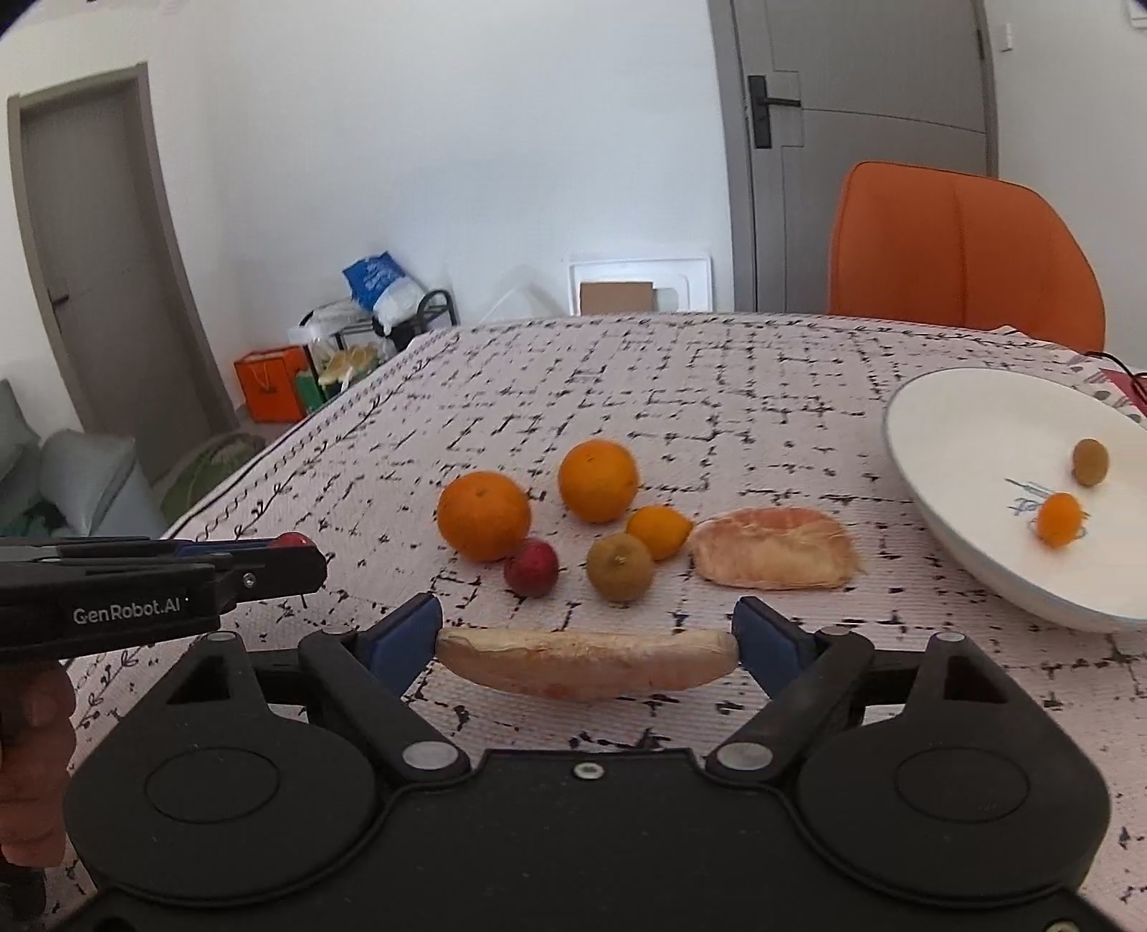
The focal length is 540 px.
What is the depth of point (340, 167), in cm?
165.8
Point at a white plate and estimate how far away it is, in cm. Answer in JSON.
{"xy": [954, 438], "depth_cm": 24.4}
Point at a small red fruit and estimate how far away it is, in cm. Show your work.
Pixel: (531, 568)
Opposite edges: (513, 592), (553, 548)
Apparent size = sqrt((553 - 513)^2 + (592 - 548)^2) = 59 px
Real size ≈ 2.5 cm
Depth = focal length * real size / apparent size = 540 * 2.5 / 59 = 22.9 cm
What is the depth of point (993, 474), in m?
0.228
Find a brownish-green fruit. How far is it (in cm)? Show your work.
Pixel: (621, 567)
Opposite edges: (604, 536), (637, 601)
Apparent size = sqrt((637 - 604)^2 + (601 - 536)^2) = 73 px
Real size ≈ 2.8 cm
Depth = focal length * real size / apparent size = 540 * 2.8 / 73 = 20.7 cm
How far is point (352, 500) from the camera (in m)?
0.289
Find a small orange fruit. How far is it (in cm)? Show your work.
Pixel: (658, 531)
Opposite edges: (639, 509), (682, 549)
Apparent size = sqrt((682 - 639)^2 + (549 - 509)^2) = 59 px
Real size ≈ 2.5 cm
Depth = focal length * real size / apparent size = 540 * 2.5 / 59 = 22.9 cm
